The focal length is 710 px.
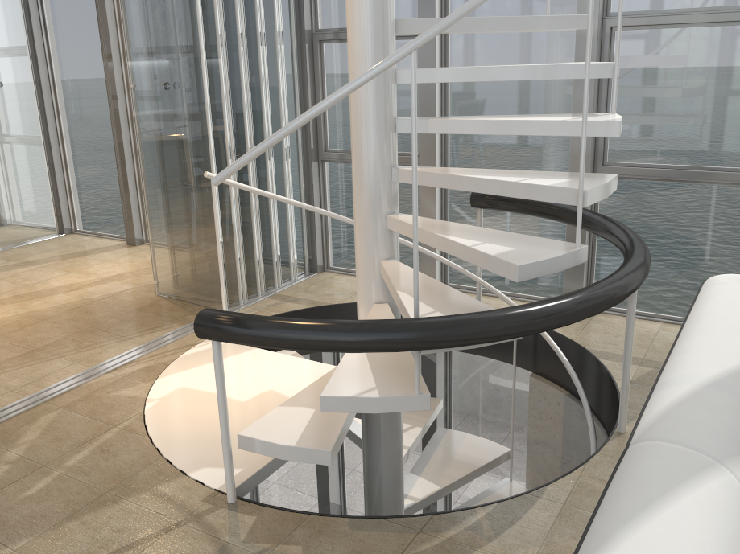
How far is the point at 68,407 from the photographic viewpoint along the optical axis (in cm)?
317

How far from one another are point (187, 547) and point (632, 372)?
7.03ft

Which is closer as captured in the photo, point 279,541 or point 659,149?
point 279,541

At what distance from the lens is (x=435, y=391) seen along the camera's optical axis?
15.6 ft

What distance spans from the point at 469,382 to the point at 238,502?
2600 mm

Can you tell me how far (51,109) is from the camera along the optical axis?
6060 millimetres

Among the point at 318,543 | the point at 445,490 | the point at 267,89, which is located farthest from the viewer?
the point at 267,89

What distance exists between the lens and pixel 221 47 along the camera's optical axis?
3.94 meters

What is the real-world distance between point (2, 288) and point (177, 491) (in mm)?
3070

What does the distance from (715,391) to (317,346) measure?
1063mm

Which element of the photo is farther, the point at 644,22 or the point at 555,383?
the point at 555,383

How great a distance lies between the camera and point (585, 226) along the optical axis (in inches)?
135

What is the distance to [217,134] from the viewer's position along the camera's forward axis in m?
4.11

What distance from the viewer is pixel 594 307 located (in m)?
2.32

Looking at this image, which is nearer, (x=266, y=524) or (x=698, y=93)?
(x=266, y=524)

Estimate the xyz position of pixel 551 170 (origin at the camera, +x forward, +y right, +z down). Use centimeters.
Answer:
(406, 103, -61)

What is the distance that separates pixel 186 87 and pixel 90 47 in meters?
2.26

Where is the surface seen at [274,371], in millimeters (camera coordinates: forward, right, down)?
(3474, -466, 458)

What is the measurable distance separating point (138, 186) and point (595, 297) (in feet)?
14.6

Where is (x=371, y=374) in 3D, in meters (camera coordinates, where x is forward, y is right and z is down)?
(2.48, 0.01, 0.34)

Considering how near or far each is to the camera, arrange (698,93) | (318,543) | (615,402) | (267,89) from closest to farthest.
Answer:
(318,543), (615,402), (698,93), (267,89)

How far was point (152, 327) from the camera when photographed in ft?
13.4

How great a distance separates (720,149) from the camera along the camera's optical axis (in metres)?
3.59
